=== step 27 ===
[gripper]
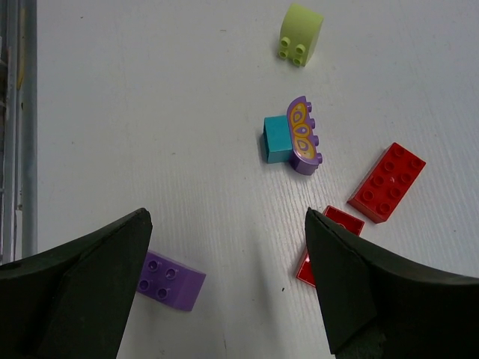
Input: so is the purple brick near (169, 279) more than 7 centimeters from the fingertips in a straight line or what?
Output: yes
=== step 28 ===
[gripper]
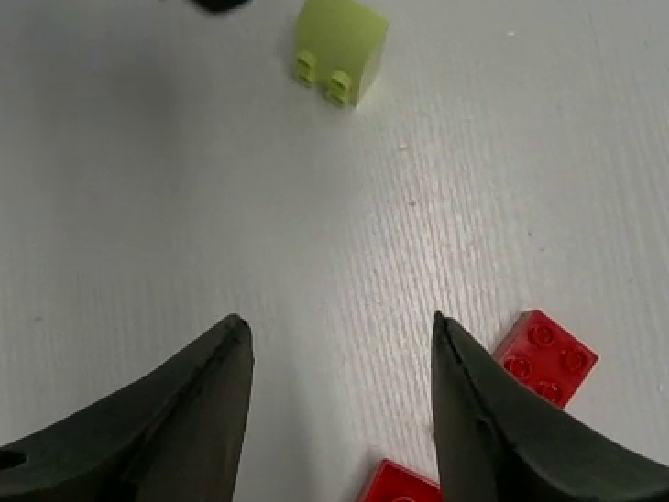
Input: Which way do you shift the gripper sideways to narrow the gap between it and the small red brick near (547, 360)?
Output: right
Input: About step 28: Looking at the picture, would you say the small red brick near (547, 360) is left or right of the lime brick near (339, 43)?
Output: right
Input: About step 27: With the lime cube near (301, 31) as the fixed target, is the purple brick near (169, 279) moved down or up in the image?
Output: up
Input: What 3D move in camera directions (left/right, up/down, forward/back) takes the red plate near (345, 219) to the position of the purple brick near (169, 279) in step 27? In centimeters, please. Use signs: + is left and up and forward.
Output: [14.0, -4.6, -0.5]
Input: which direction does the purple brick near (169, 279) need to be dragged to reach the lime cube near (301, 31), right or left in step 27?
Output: right
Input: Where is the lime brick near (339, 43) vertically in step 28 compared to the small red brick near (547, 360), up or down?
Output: up
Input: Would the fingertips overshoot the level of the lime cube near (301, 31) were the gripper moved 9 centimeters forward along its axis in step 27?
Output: no
